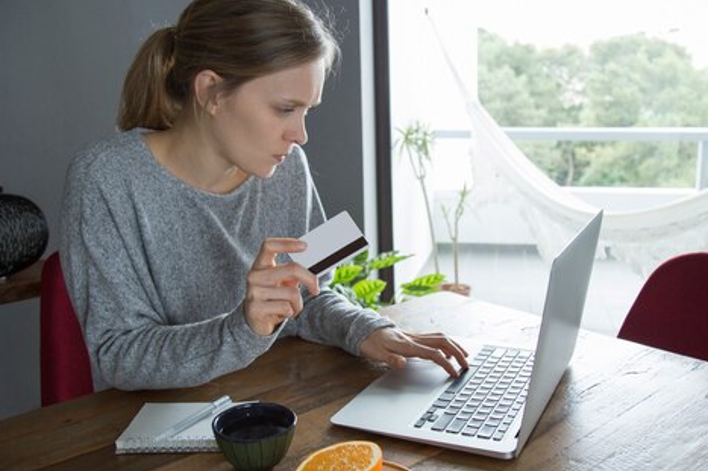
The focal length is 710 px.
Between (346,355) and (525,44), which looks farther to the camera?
(525,44)

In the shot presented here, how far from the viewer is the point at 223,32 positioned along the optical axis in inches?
46.8

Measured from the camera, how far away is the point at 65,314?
1356mm

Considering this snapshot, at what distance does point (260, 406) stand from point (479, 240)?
1948 millimetres

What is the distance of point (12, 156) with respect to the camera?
7.12ft

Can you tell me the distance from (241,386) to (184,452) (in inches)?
8.1

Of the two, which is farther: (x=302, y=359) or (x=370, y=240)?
(x=370, y=240)

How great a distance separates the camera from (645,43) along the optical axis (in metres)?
2.25

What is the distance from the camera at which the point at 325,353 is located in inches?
48.7

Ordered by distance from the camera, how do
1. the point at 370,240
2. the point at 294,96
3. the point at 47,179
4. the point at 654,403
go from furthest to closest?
the point at 370,240, the point at 47,179, the point at 294,96, the point at 654,403

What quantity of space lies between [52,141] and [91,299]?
49.9 inches

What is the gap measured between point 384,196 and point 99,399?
1776 mm

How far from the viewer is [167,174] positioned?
1.29 m

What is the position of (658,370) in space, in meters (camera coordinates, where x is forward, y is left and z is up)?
(1.12, -0.49, -0.22)

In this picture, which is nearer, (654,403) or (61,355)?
(654,403)

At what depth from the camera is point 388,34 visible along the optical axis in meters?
2.64

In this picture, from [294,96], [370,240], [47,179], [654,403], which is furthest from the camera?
[370,240]

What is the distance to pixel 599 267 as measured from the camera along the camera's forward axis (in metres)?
2.43

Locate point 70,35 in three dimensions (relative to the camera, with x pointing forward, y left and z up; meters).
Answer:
(2.25, 0.87, 0.61)

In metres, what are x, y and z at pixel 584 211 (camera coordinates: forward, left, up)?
(2.34, -0.76, 0.08)

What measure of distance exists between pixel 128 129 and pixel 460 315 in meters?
0.74

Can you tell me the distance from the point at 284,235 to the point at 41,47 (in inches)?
48.2

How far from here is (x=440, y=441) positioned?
35.1 inches
